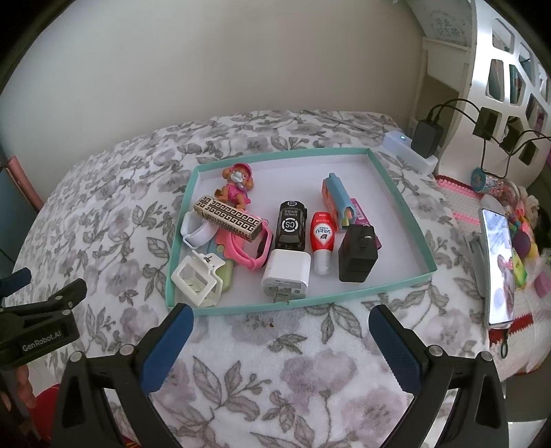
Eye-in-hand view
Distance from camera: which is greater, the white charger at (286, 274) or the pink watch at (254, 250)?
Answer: pink watch
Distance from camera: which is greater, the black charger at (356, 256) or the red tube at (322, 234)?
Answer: red tube
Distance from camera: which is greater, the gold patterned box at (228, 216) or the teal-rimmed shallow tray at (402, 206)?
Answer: teal-rimmed shallow tray
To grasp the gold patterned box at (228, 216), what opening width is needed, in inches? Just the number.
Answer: 1.0
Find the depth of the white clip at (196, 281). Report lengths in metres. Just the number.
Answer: 0.209
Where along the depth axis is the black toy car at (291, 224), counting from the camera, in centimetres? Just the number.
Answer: 22.8
